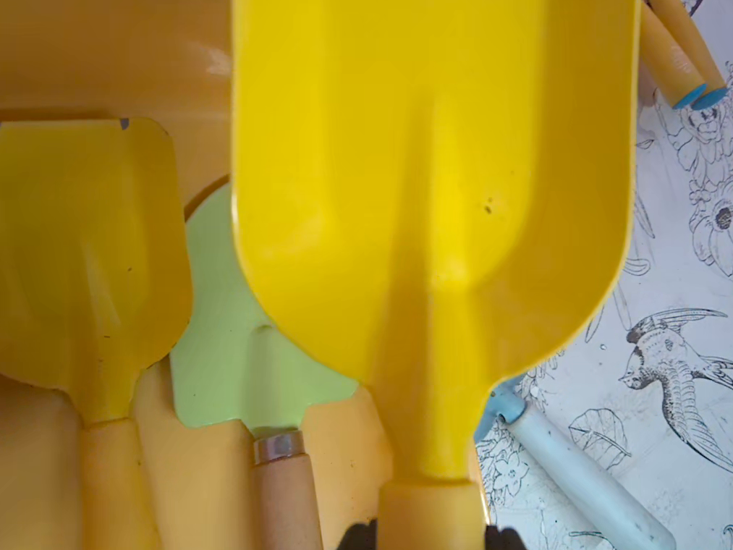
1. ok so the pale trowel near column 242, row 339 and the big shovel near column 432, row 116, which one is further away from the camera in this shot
Probably the pale trowel.
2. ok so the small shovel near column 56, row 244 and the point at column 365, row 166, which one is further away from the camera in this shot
Probably the small shovel near column 56, row 244.
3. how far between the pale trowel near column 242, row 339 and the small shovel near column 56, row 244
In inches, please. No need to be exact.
They're about 3 in apart.
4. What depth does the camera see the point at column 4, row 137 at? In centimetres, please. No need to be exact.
17 cm, roughly.
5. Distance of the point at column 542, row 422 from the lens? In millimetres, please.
It's about 235 mm away.
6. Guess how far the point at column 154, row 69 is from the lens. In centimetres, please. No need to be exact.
The depth is 19 cm.
